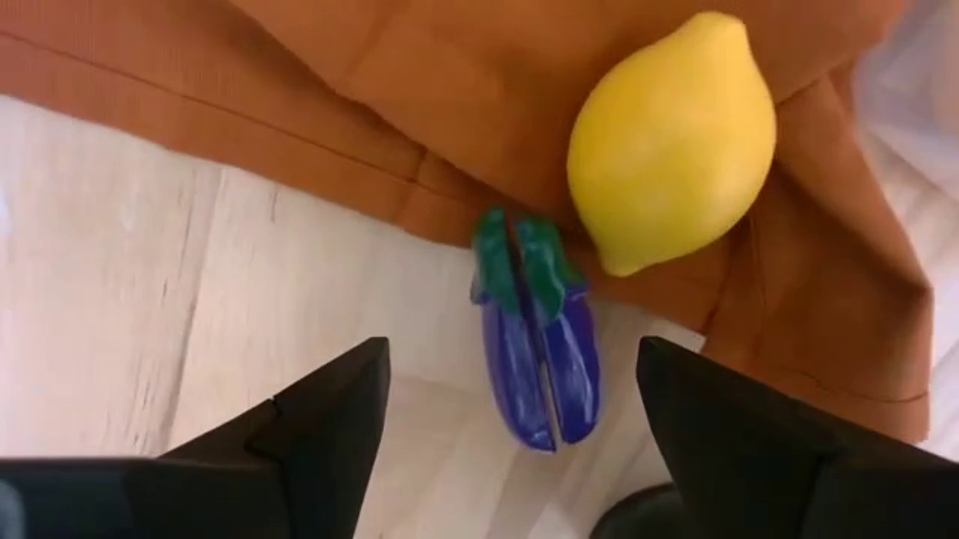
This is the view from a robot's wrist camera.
Estimate how much forward motion is left before the fingertips draw level with the yellow lemon. A rough figure will do.
11mm
Could you tell me how far to the left or right the yellow lemon is from the fingers? A rough figure will do.
right: 32mm
Determine, in the wrist camera frame, whether the TCP must shift up or down to point straight at the yellow lemon.
up
